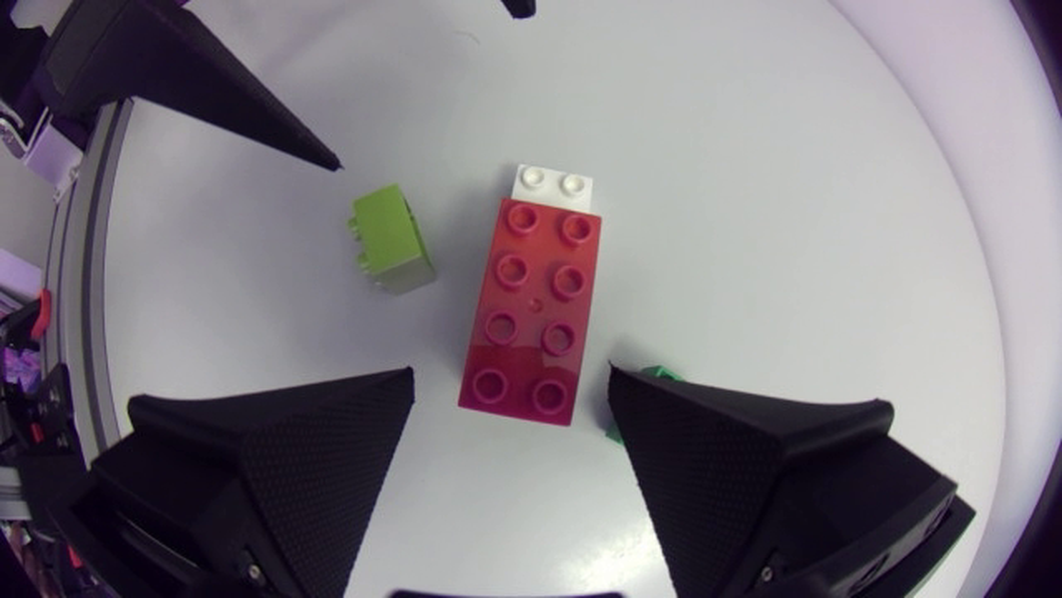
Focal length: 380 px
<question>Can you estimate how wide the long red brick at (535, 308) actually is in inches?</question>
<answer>Just about 1.3 inches.</answer>
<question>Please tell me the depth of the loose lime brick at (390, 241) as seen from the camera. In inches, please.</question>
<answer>I'd say 5.0 inches.</answer>
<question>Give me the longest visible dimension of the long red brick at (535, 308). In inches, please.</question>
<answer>It's 2.5 inches long.</answer>
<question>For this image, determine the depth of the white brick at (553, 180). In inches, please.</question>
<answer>Its depth is about 5.8 inches.</answer>
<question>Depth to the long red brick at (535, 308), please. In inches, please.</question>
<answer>Roughly 4.4 inches from the viewpoint.</answer>
